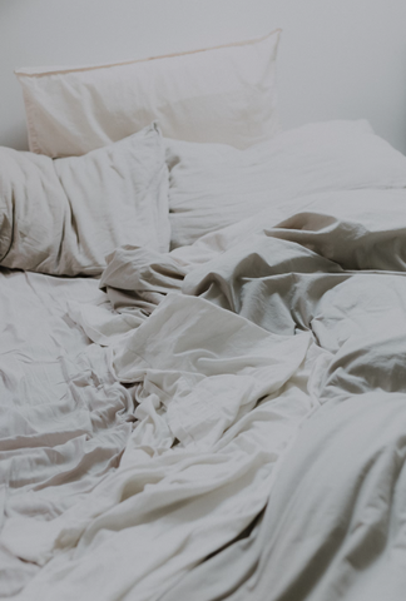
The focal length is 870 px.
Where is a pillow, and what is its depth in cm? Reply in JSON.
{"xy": [159, 95], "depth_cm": 226.9}
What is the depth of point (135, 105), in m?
2.251
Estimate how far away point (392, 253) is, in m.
1.692
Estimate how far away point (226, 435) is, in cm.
142.4
